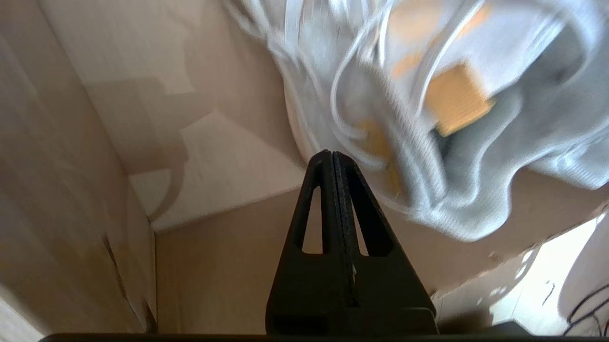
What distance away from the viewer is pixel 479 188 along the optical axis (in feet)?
0.519

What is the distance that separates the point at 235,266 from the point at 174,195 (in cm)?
7.0

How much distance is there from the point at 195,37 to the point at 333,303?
0.167 meters

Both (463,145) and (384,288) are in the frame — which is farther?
(463,145)

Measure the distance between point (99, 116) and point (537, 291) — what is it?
755mm

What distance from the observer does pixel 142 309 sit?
15.2cm

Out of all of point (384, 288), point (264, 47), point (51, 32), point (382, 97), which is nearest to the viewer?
point (384, 288)

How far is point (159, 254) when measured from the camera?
0.686ft

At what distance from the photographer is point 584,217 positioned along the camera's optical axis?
20.4cm

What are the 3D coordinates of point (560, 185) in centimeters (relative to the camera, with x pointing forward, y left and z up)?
(22.1, -18.6, -0.7)

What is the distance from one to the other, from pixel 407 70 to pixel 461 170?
0.074m

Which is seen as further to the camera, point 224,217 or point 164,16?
point 224,217

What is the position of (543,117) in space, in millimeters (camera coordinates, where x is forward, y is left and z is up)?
(137, -107, 26)

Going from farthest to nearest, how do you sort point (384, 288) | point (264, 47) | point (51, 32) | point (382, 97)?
point (264, 47), point (51, 32), point (382, 97), point (384, 288)

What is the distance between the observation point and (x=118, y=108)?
0.584ft

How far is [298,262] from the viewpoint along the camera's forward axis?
3.14 inches

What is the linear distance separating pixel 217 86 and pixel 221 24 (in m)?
0.036

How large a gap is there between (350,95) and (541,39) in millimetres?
63

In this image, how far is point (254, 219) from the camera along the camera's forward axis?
0.751ft

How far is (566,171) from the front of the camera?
170mm

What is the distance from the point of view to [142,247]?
18.3 cm

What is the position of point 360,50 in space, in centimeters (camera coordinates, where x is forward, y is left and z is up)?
(11.3, -2.0, 4.6)

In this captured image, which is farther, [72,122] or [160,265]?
[160,265]
